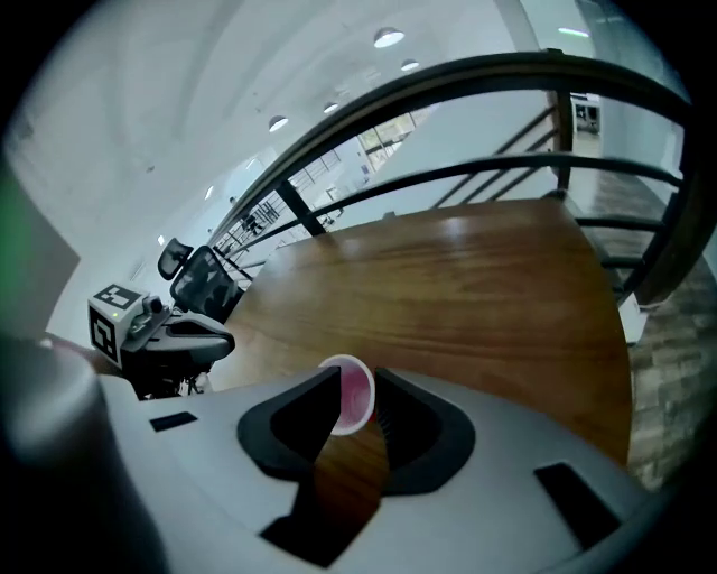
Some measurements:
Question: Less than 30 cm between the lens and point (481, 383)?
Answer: Yes.

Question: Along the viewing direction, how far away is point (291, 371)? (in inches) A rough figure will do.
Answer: Approximately 11 in.

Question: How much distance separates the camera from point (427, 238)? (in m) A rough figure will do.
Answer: The camera is 0.32 m from point (427, 238).

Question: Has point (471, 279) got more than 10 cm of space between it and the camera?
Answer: Yes.

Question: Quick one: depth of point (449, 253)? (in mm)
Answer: Estimated at 274 mm.

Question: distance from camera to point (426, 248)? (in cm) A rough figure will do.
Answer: It's roughly 31 cm from the lens.

